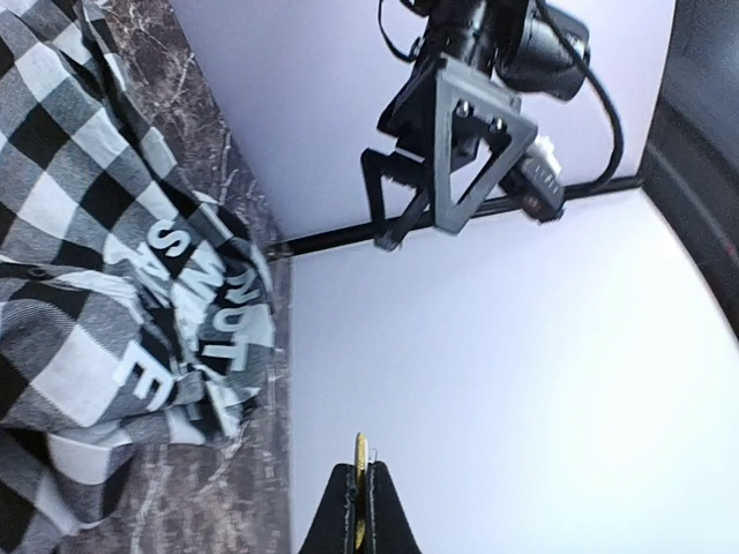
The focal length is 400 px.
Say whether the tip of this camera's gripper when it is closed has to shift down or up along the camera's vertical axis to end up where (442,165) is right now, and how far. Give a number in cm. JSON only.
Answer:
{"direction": "up", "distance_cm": 10.6}

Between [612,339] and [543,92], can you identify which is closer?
[543,92]

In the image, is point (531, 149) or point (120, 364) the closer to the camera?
point (120, 364)

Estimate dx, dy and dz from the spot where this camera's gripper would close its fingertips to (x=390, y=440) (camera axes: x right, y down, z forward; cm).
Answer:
(5.6, 23.1, 55.8)

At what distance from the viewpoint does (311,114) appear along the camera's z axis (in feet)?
2.28

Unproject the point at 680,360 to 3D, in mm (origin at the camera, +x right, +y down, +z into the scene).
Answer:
(632, 162, 587)

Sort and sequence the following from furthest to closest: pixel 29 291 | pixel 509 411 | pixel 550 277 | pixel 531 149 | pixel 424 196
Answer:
1. pixel 550 277
2. pixel 509 411
3. pixel 424 196
4. pixel 531 149
5. pixel 29 291

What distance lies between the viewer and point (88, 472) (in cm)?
14.7

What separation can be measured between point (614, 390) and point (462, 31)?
0.66m

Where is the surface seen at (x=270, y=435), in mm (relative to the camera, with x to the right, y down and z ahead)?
(-137, 246, 576)

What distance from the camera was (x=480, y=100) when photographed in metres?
0.18

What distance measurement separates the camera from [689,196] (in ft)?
7.05

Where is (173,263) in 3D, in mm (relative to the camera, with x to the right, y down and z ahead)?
(-161, -13, 321)

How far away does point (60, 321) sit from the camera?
0.14 meters

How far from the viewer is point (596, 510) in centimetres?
48.8

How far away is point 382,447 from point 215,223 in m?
0.50

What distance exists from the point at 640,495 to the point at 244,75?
991 mm

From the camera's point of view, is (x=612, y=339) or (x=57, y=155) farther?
(x=612, y=339)

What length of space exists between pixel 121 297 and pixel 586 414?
70.3 cm

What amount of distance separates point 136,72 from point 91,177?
8.03 inches

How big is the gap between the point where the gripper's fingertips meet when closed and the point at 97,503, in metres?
0.17

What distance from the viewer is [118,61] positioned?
0.25 metres

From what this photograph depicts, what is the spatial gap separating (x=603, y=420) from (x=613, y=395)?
55 millimetres

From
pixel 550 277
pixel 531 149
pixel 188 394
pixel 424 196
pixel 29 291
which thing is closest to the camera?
pixel 29 291

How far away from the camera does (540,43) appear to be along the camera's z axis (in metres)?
0.23

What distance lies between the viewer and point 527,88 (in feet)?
0.86

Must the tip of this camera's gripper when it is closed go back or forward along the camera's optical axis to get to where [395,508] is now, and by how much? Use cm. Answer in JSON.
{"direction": "back", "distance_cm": 2.3}
